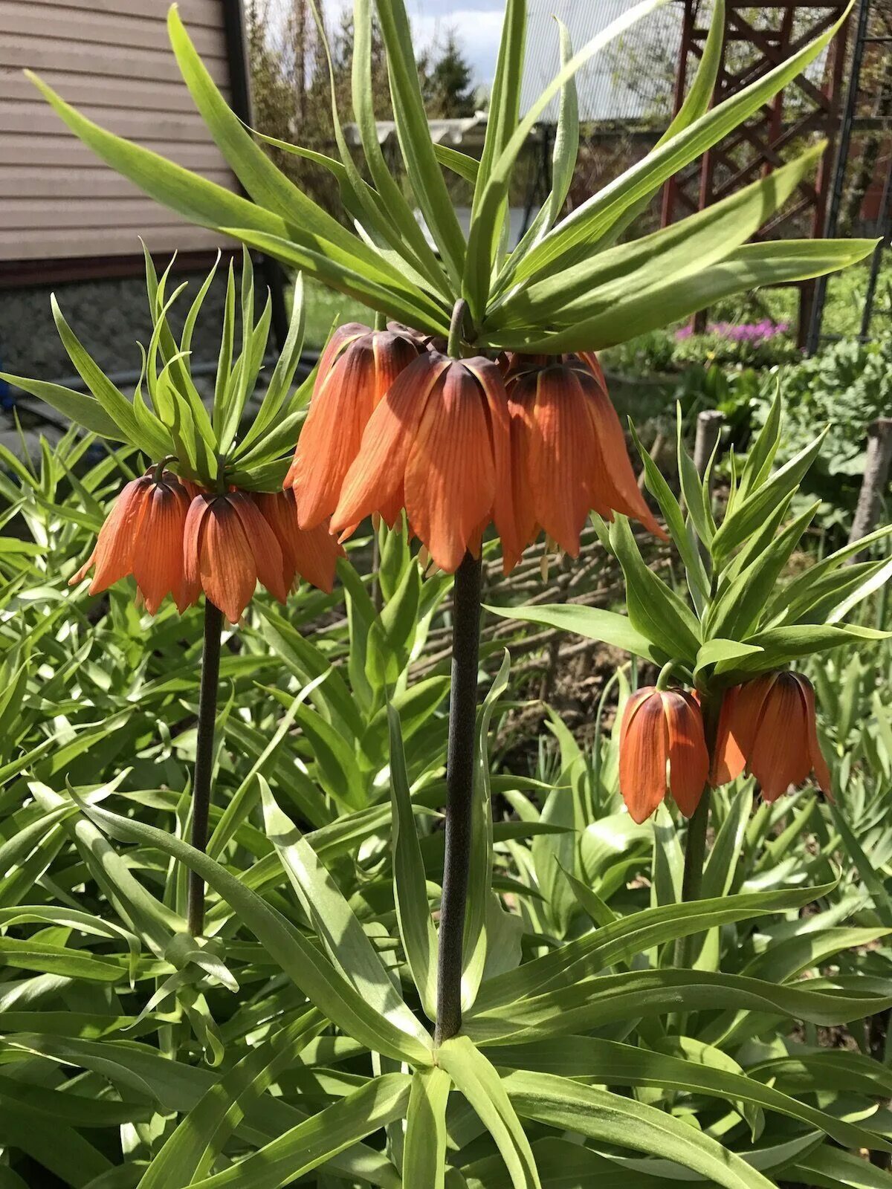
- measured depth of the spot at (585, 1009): 40.3 centimetres.
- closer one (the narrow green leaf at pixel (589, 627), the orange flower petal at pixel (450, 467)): The orange flower petal.
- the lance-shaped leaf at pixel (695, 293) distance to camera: 29.2 centimetres.
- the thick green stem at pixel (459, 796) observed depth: 39.7 centimetres.
